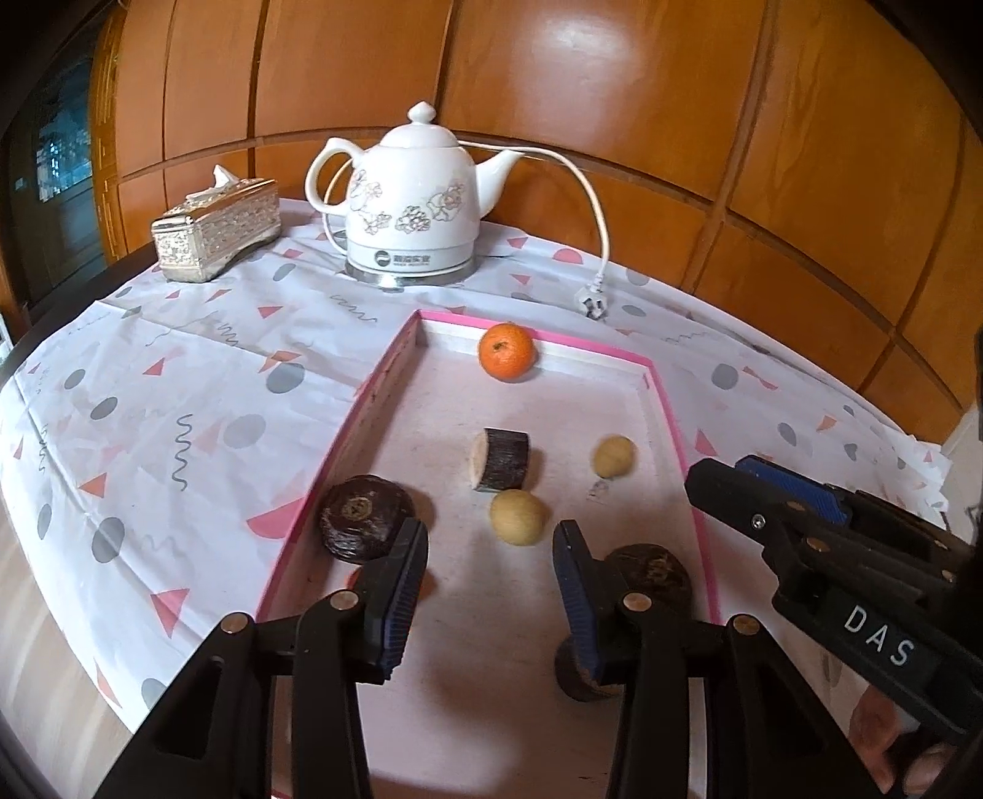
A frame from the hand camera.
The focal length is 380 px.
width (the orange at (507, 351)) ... 3.9cm.
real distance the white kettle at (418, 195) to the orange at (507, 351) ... 19.1cm.
